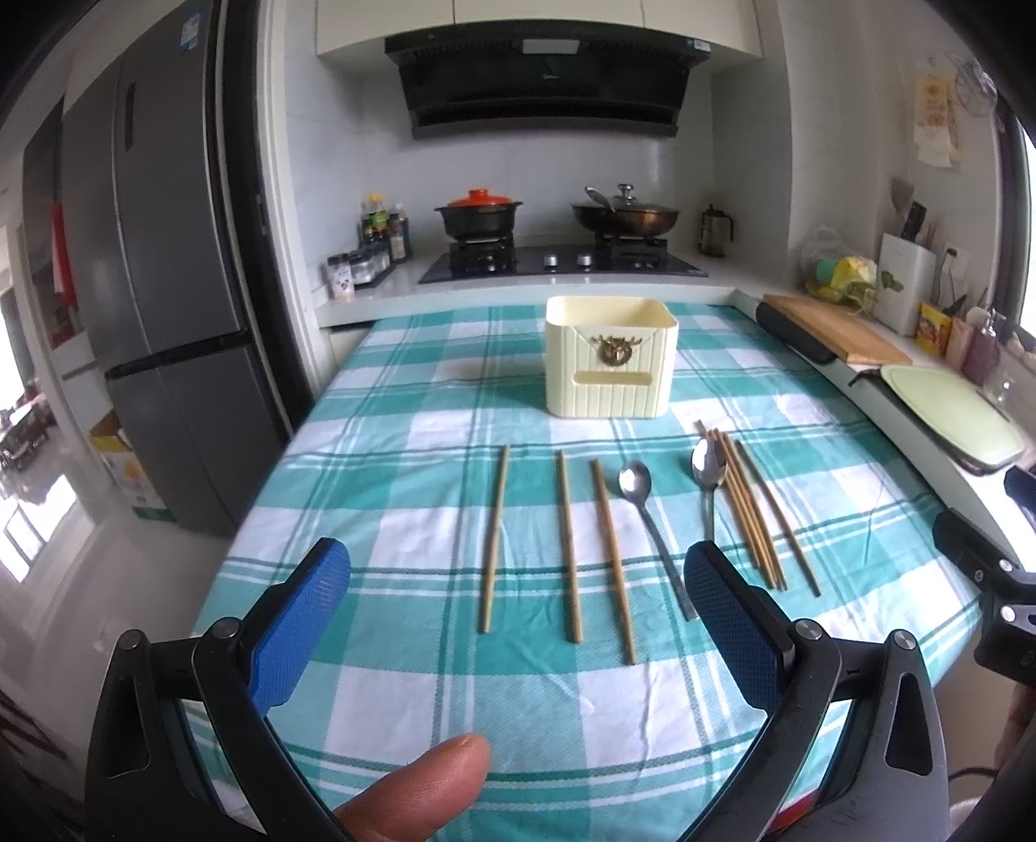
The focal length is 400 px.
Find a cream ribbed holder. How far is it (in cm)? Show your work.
Position in the image: (609, 346)
Endpoints: (546, 357), (675, 357)
Span in the image = 675 − 546 = 129 px
True span ≈ 15.8 cm
Distance = focal length × true span ÷ span in the image = 400 × 15.8 ÷ 129 = 49.0 cm
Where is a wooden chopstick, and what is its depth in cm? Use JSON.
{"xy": [599, 475], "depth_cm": 41.2}
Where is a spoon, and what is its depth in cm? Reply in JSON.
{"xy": [634, 478], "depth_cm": 38.8}
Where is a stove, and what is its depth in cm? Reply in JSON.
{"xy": [616, 255], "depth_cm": 102.8}
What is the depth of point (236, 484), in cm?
108.2
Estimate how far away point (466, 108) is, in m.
0.957
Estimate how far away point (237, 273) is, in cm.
72.2
